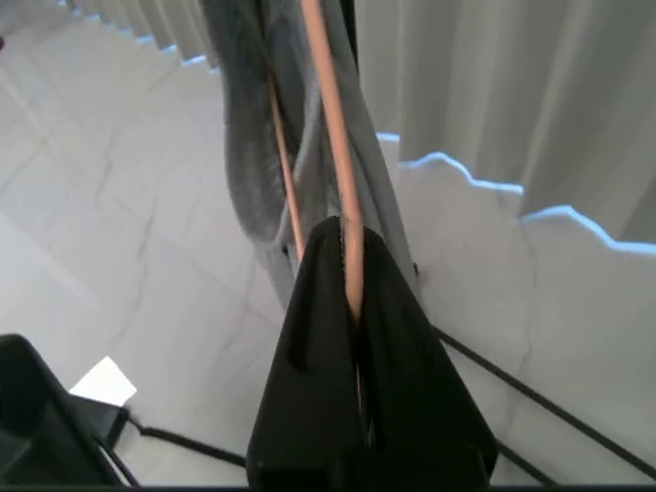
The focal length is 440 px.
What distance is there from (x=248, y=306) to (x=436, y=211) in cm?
62.6

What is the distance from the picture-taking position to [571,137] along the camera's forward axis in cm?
108.2

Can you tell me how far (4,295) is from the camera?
1322mm

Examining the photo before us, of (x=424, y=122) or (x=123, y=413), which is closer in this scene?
(x=123, y=413)

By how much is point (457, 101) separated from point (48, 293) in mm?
1361

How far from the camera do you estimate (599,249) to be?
1.187 m

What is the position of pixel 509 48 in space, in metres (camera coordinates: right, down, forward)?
(0.424, -0.464, 1.046)

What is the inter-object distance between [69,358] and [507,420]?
1135 mm

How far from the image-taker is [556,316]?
3.613 ft

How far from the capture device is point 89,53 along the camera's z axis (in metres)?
2.152

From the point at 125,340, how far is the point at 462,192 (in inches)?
42.61

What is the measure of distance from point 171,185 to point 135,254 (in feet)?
0.996

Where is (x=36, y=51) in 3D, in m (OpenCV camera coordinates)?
(-1.553, -1.038, 2.232)

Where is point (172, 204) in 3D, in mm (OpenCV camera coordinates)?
(-535, -144, 1487)

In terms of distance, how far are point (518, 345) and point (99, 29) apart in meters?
2.509

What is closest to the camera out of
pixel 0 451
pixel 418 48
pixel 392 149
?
pixel 0 451

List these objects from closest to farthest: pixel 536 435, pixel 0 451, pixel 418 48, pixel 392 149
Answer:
pixel 0 451 → pixel 536 435 → pixel 418 48 → pixel 392 149

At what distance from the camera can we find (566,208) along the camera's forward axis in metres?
1.250

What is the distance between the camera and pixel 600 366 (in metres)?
1.020

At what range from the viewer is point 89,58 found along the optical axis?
2126 mm

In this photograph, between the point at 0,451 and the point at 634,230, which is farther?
the point at 634,230

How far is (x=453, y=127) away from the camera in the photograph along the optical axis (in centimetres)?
135.4
